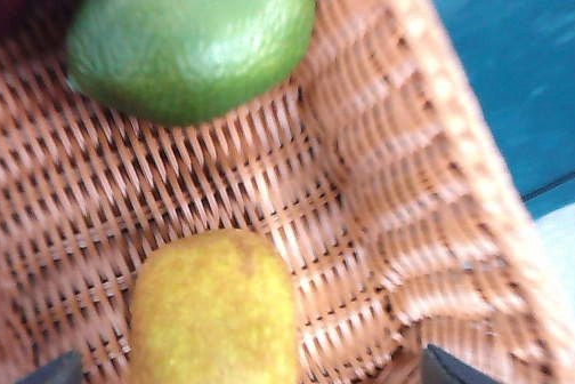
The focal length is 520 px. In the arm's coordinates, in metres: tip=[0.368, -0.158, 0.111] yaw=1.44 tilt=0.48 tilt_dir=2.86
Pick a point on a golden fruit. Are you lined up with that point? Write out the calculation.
Golden fruit: pixel (213, 338)
Going straight down, the gripper lands at: (250, 351)
Error right in the picture ≈ -0.011 m
Error up in the picture ≈ 0.004 m
Picture right, in the arm's axes = (cos(yaw), sin(yaw)) = (cos(1.44), sin(1.44)) = (0.130, 0.991)
Picture up, in the arm's axes = (-sin(yaw), cos(yaw)) = (-0.991, 0.130)
Move = error right × picture right + error up × picture up = -0.011 × (0.130, 0.991) + 0.004 × (-0.991, 0.130) = (-0.005, -0.010) m
Goal = tip + move = (0.368, -0.158) + (-0.005, -0.010) = (0.363, -0.168) m
Distance to move = √((-0.005)² + (-0.010)²) = 0.011 m
Lined up (within 0.02 m)? 0.011 < 0.02, so yes
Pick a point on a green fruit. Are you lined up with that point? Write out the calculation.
Green fruit: pixel (191, 38)
Going straight down, the gripper lands at: (250, 351)
Error right in the picture ≈ -0.017 m
Error up in the picture ≈ 0.092 m
Picture right, in the arm's axes = (cos(yaw), sin(yaw)) = (cos(1.44), sin(1.44)) = (0.130, 0.991)
Picture up, in the arm's axes = (-sin(yaw), cos(yaw)) = (-0.991, 0.130)
Move = error right × picture right + error up × picture up = -0.017 × (0.130, 0.991) + 0.092 × (-0.991, 0.130) = (-0.093, -0.005) m
Goal = tip + move = (0.368, -0.158) + (-0.093, -0.005) = (0.275, -0.163) m
Distance to move = √((-0.093)² + (-0.005)²) = 0.093 m
Lined up (within 0.02 m)? 0.093 ≥ 0.02, so no
